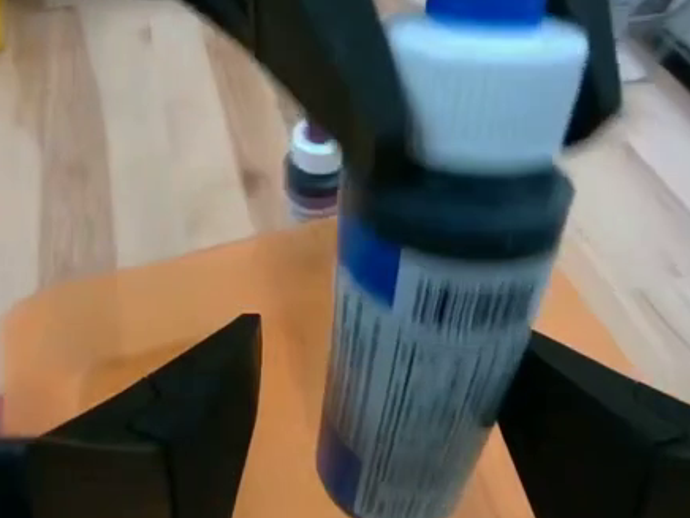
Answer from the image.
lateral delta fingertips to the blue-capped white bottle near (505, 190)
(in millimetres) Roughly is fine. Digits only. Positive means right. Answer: +15
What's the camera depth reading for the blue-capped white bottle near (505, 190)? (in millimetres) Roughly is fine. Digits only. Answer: 73
